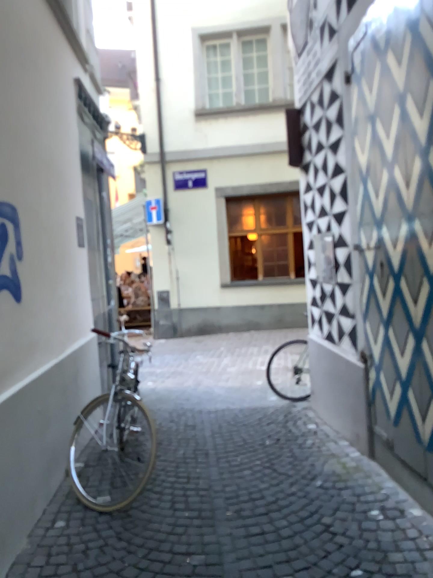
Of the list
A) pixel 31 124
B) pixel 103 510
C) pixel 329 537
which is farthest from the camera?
pixel 31 124

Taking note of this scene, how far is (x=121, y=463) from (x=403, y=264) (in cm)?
202

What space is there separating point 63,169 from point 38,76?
2.60 feet

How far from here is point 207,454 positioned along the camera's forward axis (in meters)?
3.66

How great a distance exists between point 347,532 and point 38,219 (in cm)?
260

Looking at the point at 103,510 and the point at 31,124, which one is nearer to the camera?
the point at 103,510

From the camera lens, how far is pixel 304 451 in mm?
3541

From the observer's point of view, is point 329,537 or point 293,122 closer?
point 329,537

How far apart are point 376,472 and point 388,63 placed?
242 centimetres

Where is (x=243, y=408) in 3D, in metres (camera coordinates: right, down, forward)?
(0.28, 1.27, 4.80)

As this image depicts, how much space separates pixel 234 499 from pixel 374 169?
216cm

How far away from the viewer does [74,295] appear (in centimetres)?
410

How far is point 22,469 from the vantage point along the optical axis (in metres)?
2.47

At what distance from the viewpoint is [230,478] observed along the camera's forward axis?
320 centimetres

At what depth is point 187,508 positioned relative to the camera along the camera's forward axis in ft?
9.25

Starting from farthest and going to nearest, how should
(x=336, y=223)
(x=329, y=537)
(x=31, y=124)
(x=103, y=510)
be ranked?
(x=336, y=223) > (x=31, y=124) > (x=103, y=510) > (x=329, y=537)

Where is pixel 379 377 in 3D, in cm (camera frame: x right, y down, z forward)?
(102, 59, 297)

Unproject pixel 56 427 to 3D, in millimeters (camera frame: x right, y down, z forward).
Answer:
(-1061, 959, 3176)

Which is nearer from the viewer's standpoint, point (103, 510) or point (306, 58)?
point (103, 510)

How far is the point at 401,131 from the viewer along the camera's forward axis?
8.00 feet

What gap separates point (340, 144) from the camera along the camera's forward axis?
3.39 metres

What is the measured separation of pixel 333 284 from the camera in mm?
3846

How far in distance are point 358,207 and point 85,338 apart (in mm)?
2682
